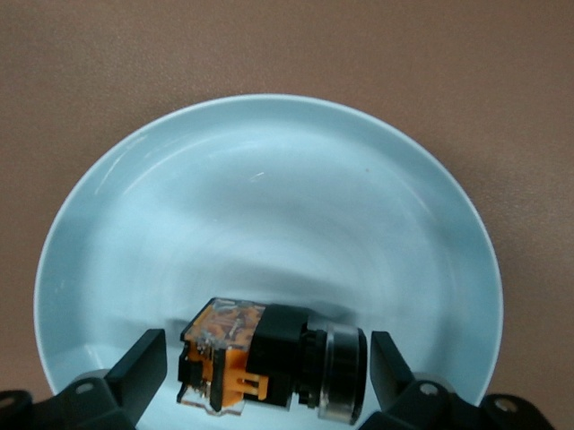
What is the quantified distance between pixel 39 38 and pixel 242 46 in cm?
7.8

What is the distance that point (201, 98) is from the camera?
0.139 meters

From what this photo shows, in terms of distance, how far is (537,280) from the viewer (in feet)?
0.512

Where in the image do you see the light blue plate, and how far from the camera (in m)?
(269, 198), 0.140 m

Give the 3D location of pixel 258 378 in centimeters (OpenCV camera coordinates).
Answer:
(-1.1, 5.6, 12.1)

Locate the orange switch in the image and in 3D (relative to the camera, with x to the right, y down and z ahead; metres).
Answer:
(274, 364), at (-0.005, 0.051, 0.121)

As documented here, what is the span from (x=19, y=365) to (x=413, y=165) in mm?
197

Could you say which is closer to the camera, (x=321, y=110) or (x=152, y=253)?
(x=321, y=110)

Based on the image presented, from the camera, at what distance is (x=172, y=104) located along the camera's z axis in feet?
0.456

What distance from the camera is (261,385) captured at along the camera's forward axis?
0.121 meters

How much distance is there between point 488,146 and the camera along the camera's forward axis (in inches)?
5.66

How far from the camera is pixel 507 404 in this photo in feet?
0.309

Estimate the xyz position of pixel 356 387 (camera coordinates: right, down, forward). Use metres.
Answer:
(0.023, 0.059, 0.120)

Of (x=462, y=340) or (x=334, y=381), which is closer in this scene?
(x=334, y=381)

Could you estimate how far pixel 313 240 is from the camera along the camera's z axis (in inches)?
5.65

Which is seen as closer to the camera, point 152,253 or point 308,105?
point 308,105

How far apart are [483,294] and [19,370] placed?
0.690ft

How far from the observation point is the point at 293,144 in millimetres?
133

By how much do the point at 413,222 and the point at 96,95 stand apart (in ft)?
0.450
